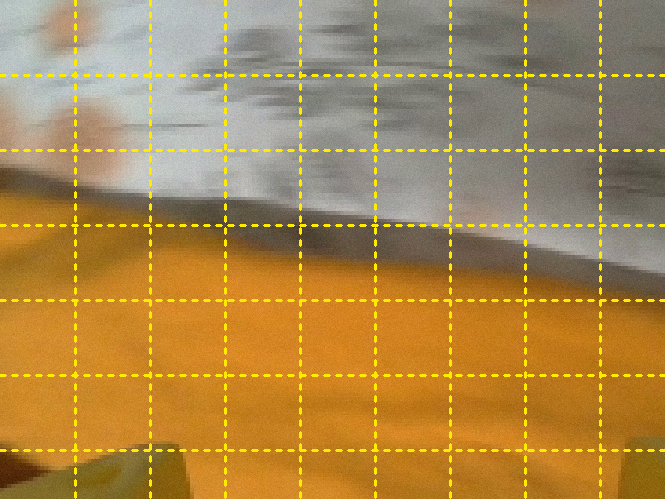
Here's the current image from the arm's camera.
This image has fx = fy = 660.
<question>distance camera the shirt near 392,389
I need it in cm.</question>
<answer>Roughly 17.0cm</answer>
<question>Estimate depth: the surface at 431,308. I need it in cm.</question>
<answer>Roughly 16.1cm</answer>
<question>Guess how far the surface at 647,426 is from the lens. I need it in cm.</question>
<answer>Roughly 15.1cm</answer>
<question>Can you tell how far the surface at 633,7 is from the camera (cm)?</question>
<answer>Roughly 15.1cm</answer>
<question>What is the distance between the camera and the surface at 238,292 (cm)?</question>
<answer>Roughly 17.3cm</answer>
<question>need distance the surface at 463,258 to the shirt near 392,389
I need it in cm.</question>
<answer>Roughly 3.8cm</answer>
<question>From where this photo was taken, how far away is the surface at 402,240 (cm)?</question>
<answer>Roughly 17.4cm</answer>
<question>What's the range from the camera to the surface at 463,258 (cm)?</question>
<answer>Roughly 16.9cm</answer>
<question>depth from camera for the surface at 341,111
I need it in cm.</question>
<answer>Roughly 17.8cm</answer>
